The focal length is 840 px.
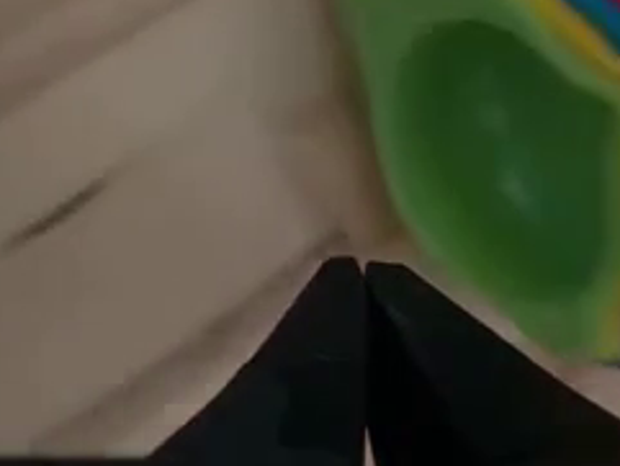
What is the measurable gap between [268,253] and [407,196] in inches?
1.36

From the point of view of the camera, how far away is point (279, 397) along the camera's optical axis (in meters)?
0.069

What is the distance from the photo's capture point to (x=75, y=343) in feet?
0.562

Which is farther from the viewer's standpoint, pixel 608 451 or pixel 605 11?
pixel 605 11

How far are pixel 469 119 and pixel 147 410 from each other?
9.0cm

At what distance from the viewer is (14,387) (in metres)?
0.167

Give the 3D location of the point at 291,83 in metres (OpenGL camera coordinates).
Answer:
(-0.004, 0.033, -0.183)

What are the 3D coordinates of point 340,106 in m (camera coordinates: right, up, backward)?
(0.007, 0.029, -0.189)

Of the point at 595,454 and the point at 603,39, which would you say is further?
the point at 603,39

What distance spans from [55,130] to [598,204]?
0.338 feet

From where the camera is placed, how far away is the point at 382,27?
0.160 meters

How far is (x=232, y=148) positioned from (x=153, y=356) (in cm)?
4.7

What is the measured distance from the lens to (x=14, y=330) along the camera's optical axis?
166 millimetres

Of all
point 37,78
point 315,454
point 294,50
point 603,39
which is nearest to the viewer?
point 315,454

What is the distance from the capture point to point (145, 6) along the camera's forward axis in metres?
0.168

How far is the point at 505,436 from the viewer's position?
2.50 inches

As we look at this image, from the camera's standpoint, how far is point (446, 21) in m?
0.146

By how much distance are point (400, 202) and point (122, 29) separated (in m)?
0.067

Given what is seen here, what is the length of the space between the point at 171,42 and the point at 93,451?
0.086 metres

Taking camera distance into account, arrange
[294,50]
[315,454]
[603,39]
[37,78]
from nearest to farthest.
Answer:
[315,454]
[603,39]
[37,78]
[294,50]

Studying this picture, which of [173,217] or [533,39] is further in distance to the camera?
[173,217]

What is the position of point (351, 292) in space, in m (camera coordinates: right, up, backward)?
(0.004, -0.006, -0.093)

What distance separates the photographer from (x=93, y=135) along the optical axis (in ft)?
0.548
